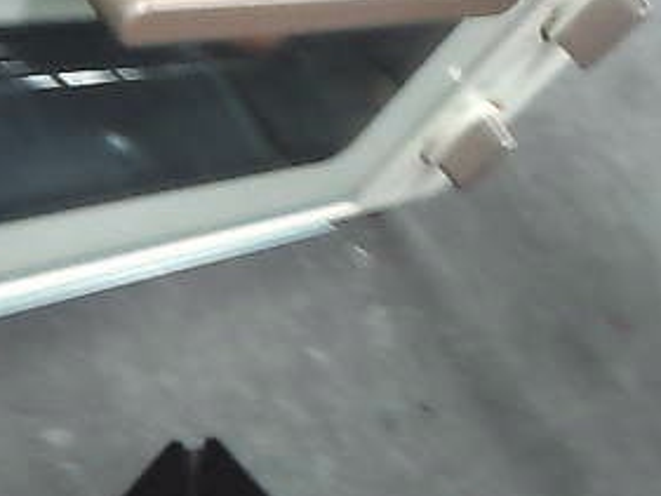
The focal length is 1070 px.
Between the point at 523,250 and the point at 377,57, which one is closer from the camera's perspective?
the point at 377,57

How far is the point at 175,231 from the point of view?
38.6 cm

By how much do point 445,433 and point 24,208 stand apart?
222mm

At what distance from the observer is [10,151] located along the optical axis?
15.45 inches

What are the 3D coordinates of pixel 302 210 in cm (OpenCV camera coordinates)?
(-1.2, -1.6, 44.1)

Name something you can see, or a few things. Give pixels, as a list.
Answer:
- oven (85, 1)

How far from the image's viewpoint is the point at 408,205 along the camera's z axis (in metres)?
0.546

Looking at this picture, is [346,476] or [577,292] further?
[577,292]

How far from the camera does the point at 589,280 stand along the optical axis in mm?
593

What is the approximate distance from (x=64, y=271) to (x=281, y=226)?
0.343ft

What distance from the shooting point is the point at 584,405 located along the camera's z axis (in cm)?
52.6

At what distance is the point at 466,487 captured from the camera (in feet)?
1.482

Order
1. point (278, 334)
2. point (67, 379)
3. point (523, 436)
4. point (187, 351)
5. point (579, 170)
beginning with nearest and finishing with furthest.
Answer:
point (67, 379) < point (187, 351) < point (278, 334) < point (523, 436) < point (579, 170)

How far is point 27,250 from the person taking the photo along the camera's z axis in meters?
0.331

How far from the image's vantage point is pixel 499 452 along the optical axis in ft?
1.559

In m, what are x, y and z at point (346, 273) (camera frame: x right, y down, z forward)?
(0.007, 0.012, 0.489)

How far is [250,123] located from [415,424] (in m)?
0.149

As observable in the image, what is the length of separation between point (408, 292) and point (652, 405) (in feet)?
0.467
